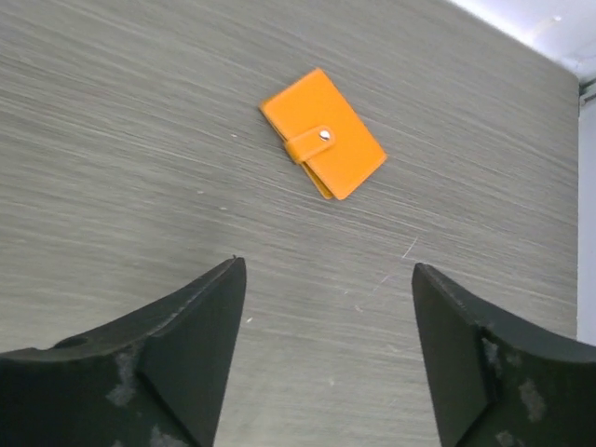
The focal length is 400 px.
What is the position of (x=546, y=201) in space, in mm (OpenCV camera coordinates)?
(304, -27, 466)

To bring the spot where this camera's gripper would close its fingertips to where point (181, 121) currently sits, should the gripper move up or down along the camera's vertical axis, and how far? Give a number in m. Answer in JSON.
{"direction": "up", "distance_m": 0.101}

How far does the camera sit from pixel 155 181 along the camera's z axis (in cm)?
32.1

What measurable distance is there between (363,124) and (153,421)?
14.20 inches

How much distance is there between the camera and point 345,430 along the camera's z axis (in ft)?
1.07

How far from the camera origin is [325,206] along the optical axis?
365 millimetres

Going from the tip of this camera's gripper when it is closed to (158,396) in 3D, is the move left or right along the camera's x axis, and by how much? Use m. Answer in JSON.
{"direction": "left", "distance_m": 0.035}

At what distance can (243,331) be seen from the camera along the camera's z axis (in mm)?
318

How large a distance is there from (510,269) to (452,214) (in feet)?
0.31

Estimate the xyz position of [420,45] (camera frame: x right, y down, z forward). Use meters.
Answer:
(0.139, -0.202, 0.445)

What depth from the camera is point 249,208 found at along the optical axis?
341 mm

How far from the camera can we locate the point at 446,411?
94 millimetres

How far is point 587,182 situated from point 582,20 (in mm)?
203

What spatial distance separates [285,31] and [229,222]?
0.20m

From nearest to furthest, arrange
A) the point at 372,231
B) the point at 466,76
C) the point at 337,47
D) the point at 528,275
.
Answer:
the point at 372,231
the point at 337,47
the point at 528,275
the point at 466,76

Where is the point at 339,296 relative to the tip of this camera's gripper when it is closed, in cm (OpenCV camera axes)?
(2.7, 4.7, 20.2)

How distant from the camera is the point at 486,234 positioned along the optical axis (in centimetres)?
42.2

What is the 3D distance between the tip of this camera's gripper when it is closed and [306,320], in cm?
19.8

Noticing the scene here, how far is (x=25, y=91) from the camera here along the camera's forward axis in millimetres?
304

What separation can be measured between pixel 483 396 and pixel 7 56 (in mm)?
369

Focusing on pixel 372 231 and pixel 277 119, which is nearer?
pixel 277 119

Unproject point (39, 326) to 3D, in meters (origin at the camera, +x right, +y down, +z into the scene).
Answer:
(-0.169, 0.068, 0.277)

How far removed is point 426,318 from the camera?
0.373 ft

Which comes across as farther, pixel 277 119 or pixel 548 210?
pixel 548 210

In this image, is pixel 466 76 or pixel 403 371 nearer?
pixel 403 371

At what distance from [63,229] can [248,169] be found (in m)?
0.14

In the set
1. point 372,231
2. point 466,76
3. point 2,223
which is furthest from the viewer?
point 466,76
